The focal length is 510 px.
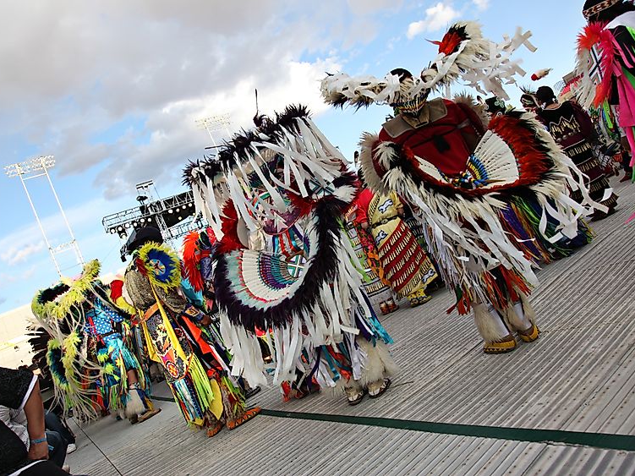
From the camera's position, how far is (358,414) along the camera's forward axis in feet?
10.1

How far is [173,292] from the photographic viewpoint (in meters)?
4.17

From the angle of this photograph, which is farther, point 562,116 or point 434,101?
point 562,116

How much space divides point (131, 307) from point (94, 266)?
32.4 inches

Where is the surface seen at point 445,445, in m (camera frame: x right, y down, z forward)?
(0.55, 0.89, 2.22)

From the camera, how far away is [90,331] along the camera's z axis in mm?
6240

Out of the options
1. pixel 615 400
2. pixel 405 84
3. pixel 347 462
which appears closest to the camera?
pixel 615 400

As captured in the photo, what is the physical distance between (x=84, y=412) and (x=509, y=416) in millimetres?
5996

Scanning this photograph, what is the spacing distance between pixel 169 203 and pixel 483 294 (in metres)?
18.6

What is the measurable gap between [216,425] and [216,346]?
634 mm

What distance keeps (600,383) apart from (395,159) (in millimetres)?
1505

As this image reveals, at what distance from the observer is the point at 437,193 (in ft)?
9.26

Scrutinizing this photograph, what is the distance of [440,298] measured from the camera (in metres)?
5.55

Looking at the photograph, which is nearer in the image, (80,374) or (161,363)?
(161,363)

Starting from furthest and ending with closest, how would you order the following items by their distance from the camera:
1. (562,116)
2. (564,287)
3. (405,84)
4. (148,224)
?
(148,224)
(562,116)
(564,287)
(405,84)

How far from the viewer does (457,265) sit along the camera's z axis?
9.84 feet

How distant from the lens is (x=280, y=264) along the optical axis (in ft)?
11.1

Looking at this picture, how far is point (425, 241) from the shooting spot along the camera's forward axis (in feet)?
10.7

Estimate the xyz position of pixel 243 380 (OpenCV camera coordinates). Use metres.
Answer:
(-0.71, 1.35, 4.83)

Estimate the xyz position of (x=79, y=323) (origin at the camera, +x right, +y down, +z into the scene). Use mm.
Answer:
(-2949, 1055, 6256)

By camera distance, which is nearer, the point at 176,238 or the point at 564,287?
the point at 564,287

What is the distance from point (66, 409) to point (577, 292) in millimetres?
6112

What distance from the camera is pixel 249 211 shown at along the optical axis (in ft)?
10.9
